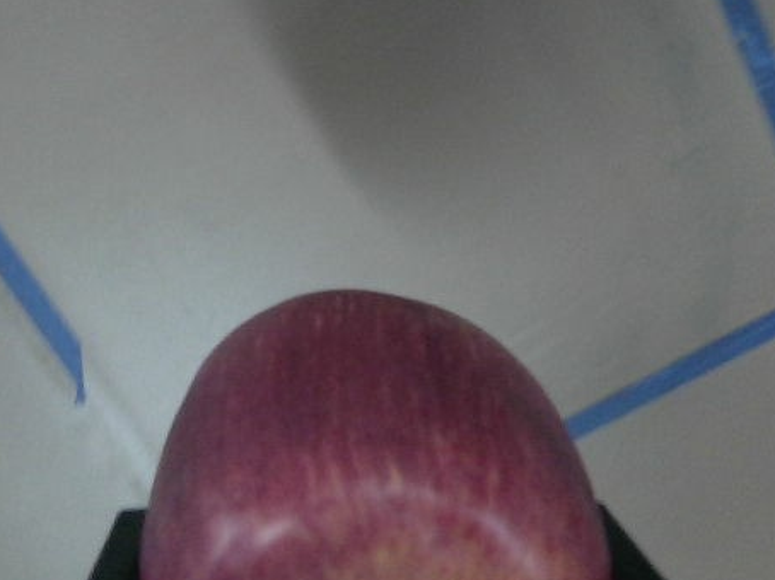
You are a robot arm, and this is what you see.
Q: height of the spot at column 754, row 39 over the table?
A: approx. 0.000 m
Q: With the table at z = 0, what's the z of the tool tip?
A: approx. 0.119 m
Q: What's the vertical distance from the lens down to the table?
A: approx. 0.257 m
